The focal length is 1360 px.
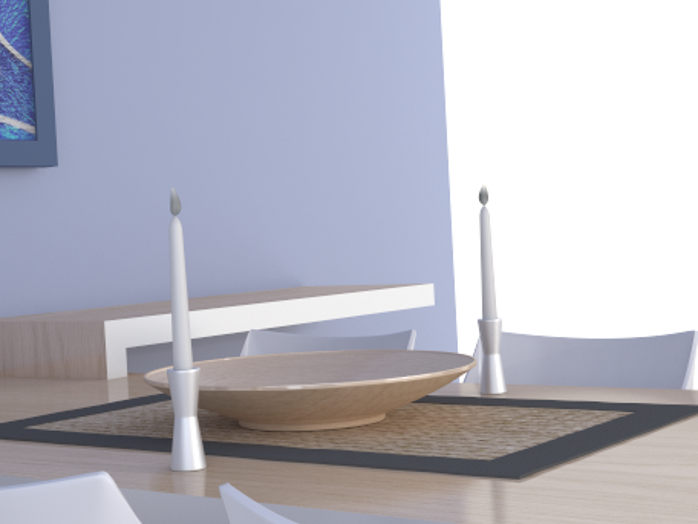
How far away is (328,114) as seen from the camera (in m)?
4.26

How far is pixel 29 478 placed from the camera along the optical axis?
164 cm

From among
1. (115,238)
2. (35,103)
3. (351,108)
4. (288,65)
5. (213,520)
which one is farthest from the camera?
(351,108)

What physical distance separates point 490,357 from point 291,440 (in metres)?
0.54

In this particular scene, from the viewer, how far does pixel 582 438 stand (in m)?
1.74

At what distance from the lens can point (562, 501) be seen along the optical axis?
138 centimetres

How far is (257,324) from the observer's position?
321 cm

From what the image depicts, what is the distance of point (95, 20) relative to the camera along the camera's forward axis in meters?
3.44

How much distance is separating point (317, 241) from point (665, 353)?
6.00 ft

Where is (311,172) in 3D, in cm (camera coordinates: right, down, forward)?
(-12, -28, 417)

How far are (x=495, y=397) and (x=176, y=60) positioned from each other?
1.80 m

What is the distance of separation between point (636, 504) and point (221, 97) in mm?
2662

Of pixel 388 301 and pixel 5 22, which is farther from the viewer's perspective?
pixel 388 301

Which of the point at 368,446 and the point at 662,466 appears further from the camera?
the point at 368,446

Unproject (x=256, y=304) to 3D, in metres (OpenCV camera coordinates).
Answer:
(-0.22, 0.10, 3.21)

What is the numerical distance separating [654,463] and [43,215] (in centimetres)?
205

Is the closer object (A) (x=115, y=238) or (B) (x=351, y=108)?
(A) (x=115, y=238)

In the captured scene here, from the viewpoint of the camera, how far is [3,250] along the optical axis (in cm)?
317

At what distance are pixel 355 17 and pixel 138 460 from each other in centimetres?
287

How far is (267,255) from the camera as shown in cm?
398

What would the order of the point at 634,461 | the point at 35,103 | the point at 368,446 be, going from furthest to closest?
the point at 35,103 > the point at 368,446 > the point at 634,461

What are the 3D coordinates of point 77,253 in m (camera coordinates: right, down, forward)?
(-0.68, -0.02, 3.36)

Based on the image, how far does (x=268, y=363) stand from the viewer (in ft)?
7.32
